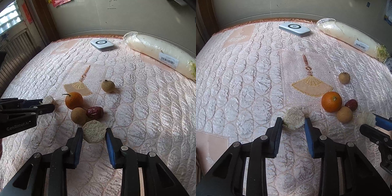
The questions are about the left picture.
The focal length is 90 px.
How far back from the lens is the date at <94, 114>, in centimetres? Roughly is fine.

around 14cm

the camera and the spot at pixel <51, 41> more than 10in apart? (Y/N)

Y

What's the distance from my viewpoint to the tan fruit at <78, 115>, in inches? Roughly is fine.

around 5in

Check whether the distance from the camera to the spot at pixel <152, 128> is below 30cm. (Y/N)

Y

